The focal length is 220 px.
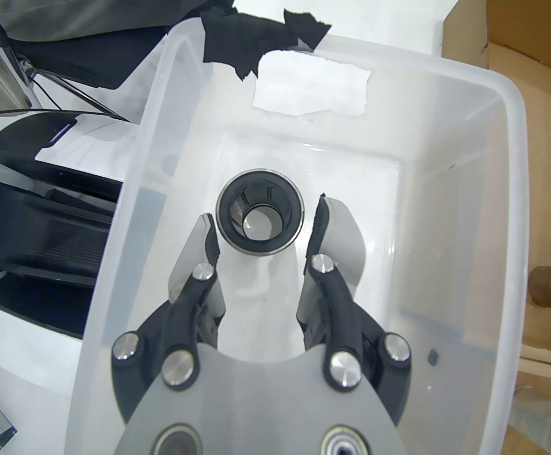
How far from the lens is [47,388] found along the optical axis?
1.313 feet

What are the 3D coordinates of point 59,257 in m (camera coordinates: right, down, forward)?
(-0.471, 0.066, 0.462)

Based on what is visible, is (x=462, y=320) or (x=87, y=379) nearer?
(x=87, y=379)

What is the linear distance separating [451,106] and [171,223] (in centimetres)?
22.6

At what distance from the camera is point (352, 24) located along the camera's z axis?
0.221 metres

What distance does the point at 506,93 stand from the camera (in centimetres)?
10.8

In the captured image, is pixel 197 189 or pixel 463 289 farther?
pixel 197 189

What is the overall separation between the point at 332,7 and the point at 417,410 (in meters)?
0.376

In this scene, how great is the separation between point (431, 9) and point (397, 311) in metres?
0.337

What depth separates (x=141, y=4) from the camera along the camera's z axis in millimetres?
299

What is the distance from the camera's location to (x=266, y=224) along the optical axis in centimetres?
19.2

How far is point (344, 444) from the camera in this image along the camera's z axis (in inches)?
1.88

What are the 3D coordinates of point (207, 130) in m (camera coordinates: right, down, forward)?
(-0.065, -0.091, 0.204)

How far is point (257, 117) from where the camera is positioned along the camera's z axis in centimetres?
18.6

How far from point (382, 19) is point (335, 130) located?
0.172 meters

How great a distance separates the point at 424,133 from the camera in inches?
6.36

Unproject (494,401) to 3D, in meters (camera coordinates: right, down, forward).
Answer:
(0.101, 0.081, 0.095)

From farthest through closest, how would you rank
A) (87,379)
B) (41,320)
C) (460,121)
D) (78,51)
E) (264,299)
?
(41,320) > (78,51) > (264,299) > (460,121) > (87,379)

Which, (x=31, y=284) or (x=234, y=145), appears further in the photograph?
(x=31, y=284)

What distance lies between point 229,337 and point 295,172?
154mm

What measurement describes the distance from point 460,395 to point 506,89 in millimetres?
168

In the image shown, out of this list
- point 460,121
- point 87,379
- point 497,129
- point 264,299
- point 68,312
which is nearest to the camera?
point 87,379

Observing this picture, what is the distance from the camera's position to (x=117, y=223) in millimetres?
100
